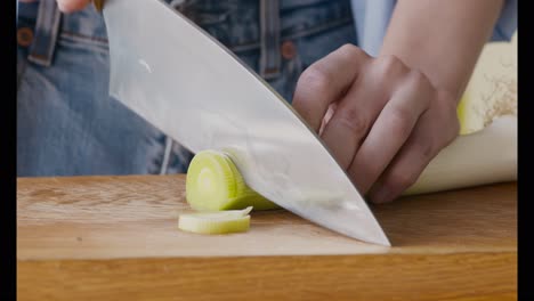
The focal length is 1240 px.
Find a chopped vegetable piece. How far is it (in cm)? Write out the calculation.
Position in the image: (216, 221)
Opposite edges: (178, 224), (249, 220)
Span in pixels = sqrt((249 - 178)^2 + (224 - 220)^2) = 71 px
Real span: about 3.7 cm
Depth = focal length * real span / span in pixels = 1240 * 3.7 / 71 = 64.6 cm
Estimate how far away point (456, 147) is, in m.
0.782
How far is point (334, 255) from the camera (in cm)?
60.9
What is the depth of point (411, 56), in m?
0.808
